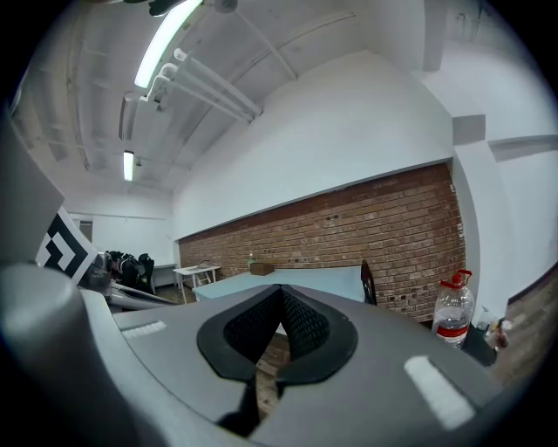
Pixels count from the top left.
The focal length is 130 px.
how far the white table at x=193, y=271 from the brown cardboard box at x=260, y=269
The distance is about 130.4 cm.
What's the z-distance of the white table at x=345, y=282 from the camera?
The depth is 71.6 cm.
